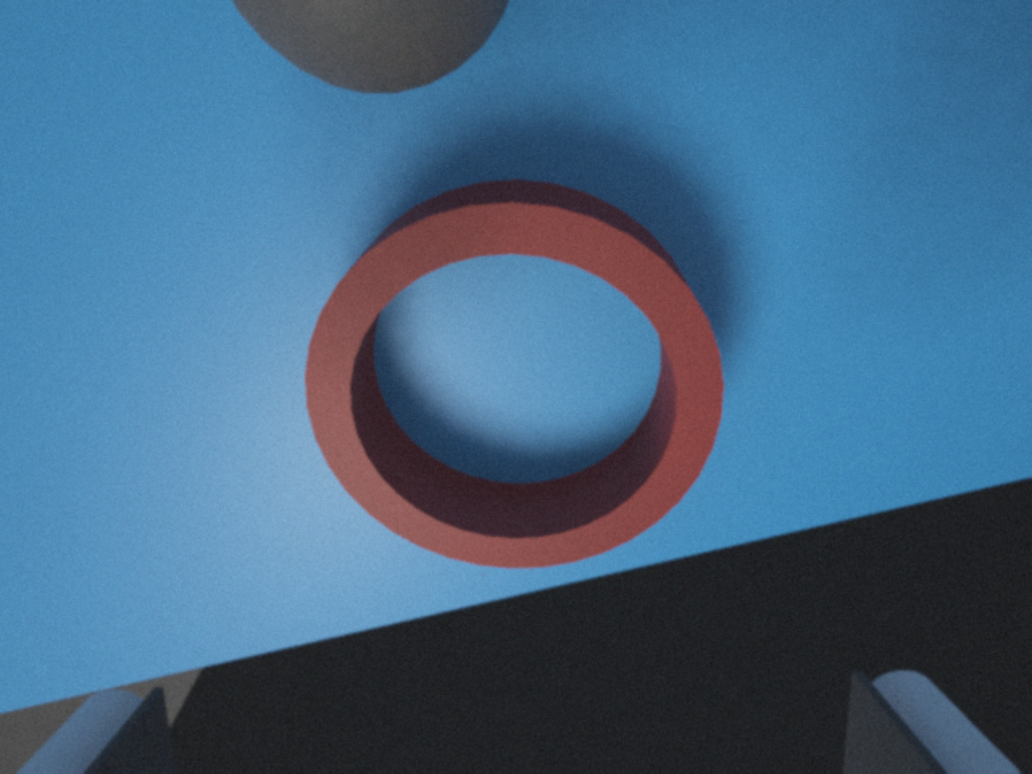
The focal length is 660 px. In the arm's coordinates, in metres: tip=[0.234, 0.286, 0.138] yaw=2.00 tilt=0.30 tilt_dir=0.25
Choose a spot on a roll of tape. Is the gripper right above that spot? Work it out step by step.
Roll of tape: pixel (486, 505)
Going straight down, the gripper lands at: (525, 430)
Offset right in the image ~ -0.011 m
Offset up in the image ~ -0.018 m
Image right, in the arm's axes = (cos(yaw), sin(yaw)) = (cos(2.00), sin(2.00)) = (-0.416, 0.909)
Image up, in the arm's axes = (-sin(yaw), cos(yaw)) = (-0.909, -0.416)
Move = offset right * image right + offset up * image up = -0.011 * (-0.416, 0.909) + (-0.018) * (-0.909, -0.416) = (0.021, -0.003) m
Target = tip + move = (0.234, 0.286) + (0.021, -0.003) = (0.255, 0.283) m
Length of the move = sqrt(0.021**2 + (-0.003)**2) = 0.021 m
Lined up (within 0.02 m)? 0.021 >= 0.02, so no
